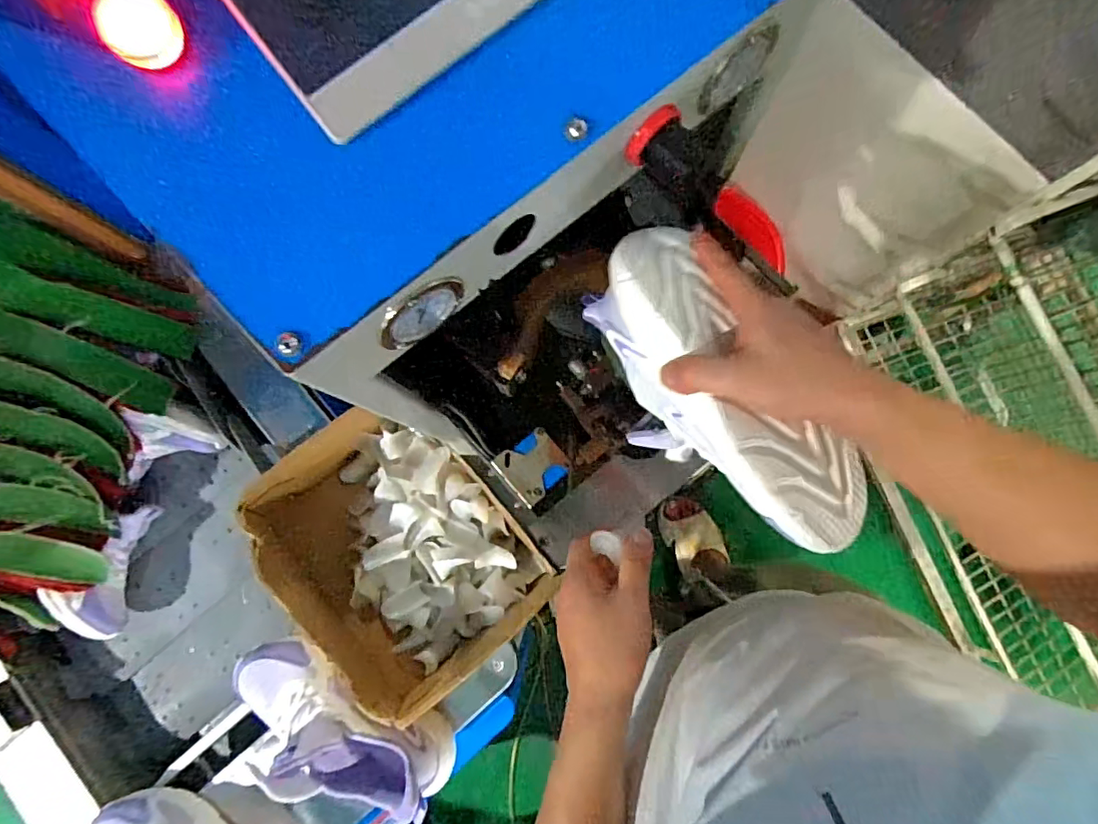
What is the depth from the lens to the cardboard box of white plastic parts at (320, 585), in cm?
66.6
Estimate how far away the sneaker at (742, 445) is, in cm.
44.4
